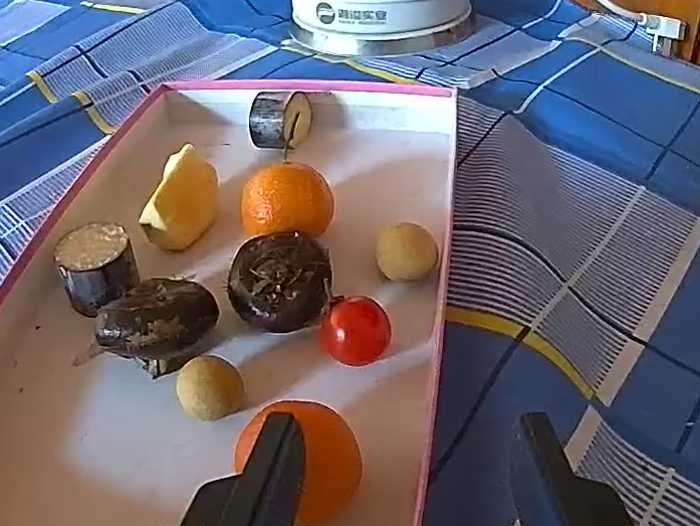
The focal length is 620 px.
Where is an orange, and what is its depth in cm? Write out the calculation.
Location: (281, 198)
Opposite edges: (241, 198), (333, 199)
Apparent size = √((333 − 241)² + (199 − 198)²) = 92 px
Actual size ≈ 4.1 cm
Distance = focal length × actual size ÷ apparent size = 620 × 4.1 ÷ 92 = 27.6 cm
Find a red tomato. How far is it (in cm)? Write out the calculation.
Location: (355, 330)
Opposite edges: (319, 331), (391, 331)
Apparent size = 391 − 319 = 72 px
Actual size ≈ 2.6 cm
Distance = focal length × actual size ÷ apparent size = 620 × 2.6 ÷ 72 = 22.4 cm
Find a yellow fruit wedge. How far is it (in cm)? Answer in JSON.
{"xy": [181, 207], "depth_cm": 27.2}
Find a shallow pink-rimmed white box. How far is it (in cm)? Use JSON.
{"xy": [47, 457], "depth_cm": 19.9}
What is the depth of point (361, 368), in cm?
23.4
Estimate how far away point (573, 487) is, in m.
0.092
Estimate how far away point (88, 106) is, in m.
0.382
